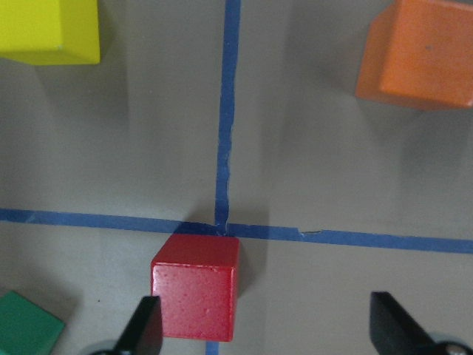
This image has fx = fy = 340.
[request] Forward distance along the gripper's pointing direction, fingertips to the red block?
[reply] Approx. 1.5in
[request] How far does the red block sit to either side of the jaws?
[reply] 1.4in left
